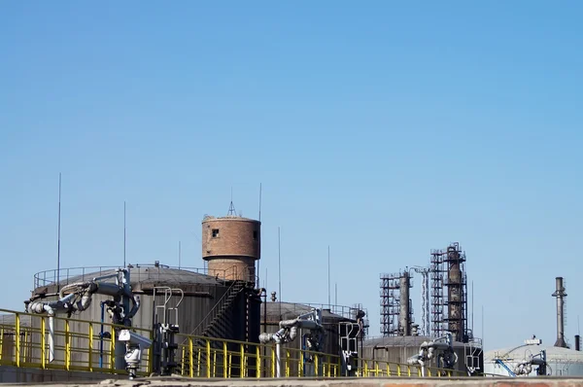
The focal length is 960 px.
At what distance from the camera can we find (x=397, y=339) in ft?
199

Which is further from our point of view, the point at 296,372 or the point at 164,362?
the point at 296,372

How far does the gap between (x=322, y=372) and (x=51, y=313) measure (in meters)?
12.4

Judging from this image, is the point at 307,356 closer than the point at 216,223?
Yes

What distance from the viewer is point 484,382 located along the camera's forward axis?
22.9 ft

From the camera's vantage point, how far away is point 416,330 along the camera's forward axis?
213 feet

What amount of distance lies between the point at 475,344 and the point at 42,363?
5468cm

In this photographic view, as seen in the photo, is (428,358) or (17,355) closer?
(17,355)

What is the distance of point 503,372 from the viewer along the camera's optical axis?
253 ft

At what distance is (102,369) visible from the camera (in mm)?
21281

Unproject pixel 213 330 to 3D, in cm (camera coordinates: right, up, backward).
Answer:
(-287, -501, -3512)

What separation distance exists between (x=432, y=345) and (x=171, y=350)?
75.0 feet

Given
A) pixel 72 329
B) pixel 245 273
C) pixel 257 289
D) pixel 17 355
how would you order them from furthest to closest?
1. pixel 245 273
2. pixel 257 289
3. pixel 72 329
4. pixel 17 355

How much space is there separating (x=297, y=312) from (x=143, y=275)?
50.4 ft

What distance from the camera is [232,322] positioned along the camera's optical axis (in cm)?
3678

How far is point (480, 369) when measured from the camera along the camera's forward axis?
193ft

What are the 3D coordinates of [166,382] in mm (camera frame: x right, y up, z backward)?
(-1008, -1526, -7730)

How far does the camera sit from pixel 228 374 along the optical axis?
90.3 ft

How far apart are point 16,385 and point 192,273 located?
29.9m

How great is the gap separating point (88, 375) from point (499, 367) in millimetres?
58262

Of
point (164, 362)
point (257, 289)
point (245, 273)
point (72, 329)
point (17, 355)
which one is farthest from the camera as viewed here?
point (245, 273)

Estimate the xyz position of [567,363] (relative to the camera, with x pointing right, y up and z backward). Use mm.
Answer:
(21523, -13201, -74562)

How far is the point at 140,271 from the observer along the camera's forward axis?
36844 millimetres
